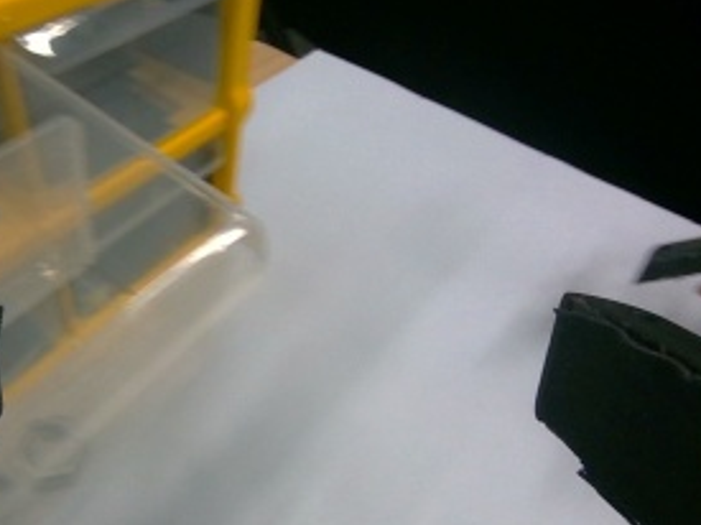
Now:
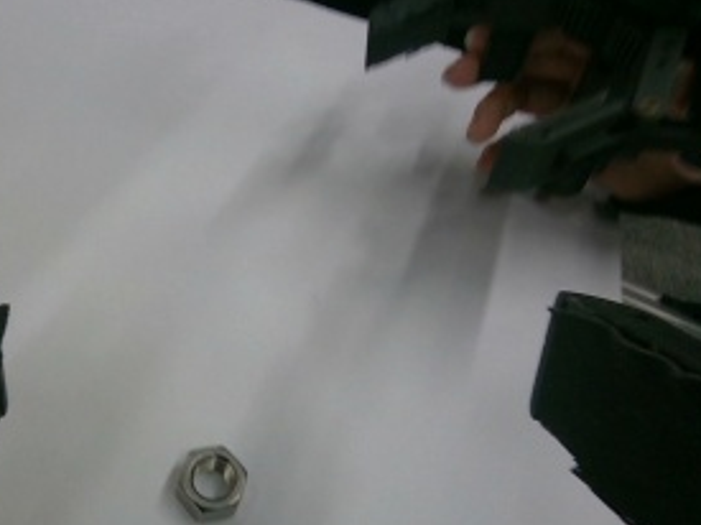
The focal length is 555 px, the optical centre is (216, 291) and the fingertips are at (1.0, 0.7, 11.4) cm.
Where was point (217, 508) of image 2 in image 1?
out of view
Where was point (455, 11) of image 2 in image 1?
out of view
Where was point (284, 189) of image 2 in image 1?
[533, 345]
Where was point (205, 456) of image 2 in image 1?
out of view
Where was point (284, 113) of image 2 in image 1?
[538, 273]
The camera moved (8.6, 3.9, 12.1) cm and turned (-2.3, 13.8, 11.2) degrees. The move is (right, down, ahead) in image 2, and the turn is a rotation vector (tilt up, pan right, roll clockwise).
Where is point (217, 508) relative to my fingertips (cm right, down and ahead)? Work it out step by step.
Match in image 1: out of view, so can't triangulate
Estimated depth ≈ 17.5 cm
Right of the camera = (x − centre x) × depth / focal length = (217 − 216) × 17.5 / 555 = 0.0 cm
Down from the camera = (y − centre y) × depth / focal length = (508 − 291) × 17.5 / 555 = 6.8 cm
Offset = (right, down, depth) − fingertips = (0.0, 6.8, 17.5) − (1.0, 0.7, 11.4) = (-1.0, 6.1, 6.1) cm
Between the fingers? no
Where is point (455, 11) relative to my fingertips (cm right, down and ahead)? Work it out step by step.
Match in image 1: out of view, so can't triangulate
Estimated depth ≈ 22.8 cm
Right of the camera = (x − centre x) × depth / focal length = (455 − 216) × 22.8 / 555 = 9.8 cm
Down from the camera = (y − centre y) × depth / focal length = (11 − 291) × 22.8 / 555 = -11.5 cm
Offset = (right, down, depth) − fingertips = (9.8, -11.5, 22.8) − (1.0, 0.7, 11.4) = (8.8, -12.2, 11.4) cm
Between the fingers? no
